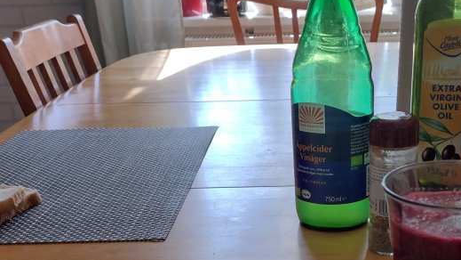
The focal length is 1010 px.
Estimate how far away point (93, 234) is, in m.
0.880
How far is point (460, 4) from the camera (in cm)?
80.4
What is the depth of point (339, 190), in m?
0.832
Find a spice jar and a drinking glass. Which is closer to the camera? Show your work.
Spice jar: at (384, 160), depth ≈ 77.2 cm
Drinking glass: at (457, 251), depth ≈ 64.7 cm
Depths: 64.7 < 77.2
Answer: drinking glass
